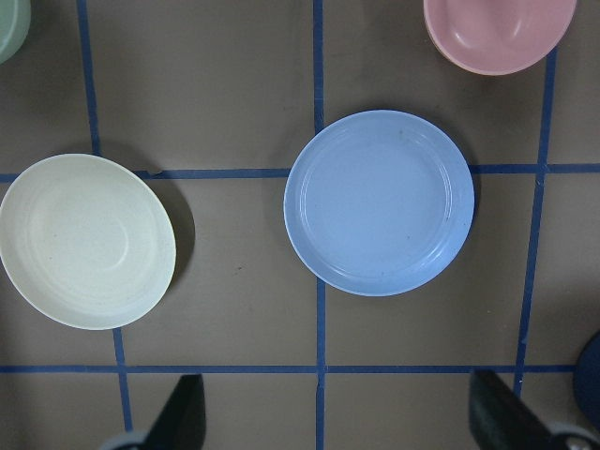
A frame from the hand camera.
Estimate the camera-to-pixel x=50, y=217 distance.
~48.7 centimetres

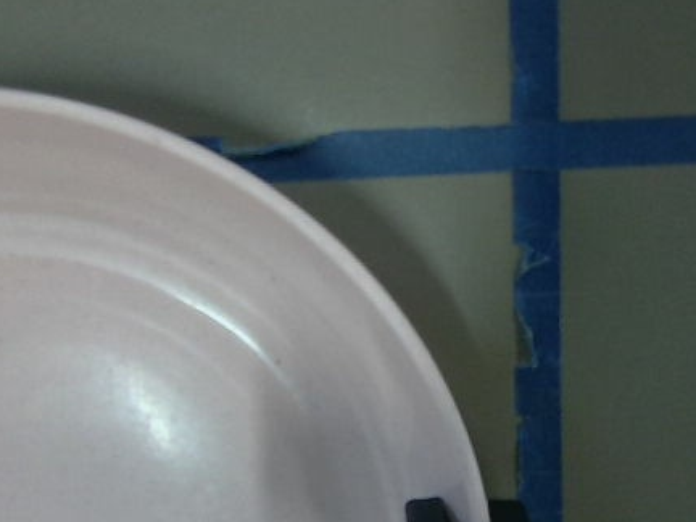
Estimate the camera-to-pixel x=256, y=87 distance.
~15.7 centimetres

